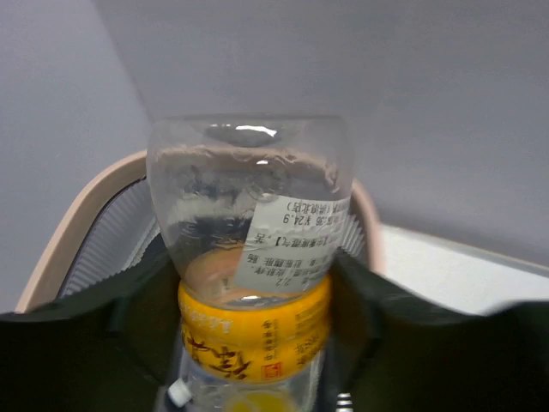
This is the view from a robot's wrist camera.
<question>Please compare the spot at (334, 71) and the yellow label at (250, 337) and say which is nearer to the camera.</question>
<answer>the yellow label at (250, 337)</answer>
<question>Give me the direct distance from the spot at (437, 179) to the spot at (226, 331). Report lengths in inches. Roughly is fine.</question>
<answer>18 in</answer>
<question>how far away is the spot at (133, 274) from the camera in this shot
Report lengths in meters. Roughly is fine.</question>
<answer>0.10 m</answer>
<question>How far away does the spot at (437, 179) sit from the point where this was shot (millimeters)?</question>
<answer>473 mm</answer>
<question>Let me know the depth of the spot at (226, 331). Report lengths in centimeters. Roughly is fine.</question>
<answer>10 cm</answer>
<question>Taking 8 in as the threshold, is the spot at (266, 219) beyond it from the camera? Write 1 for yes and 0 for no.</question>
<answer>0</answer>
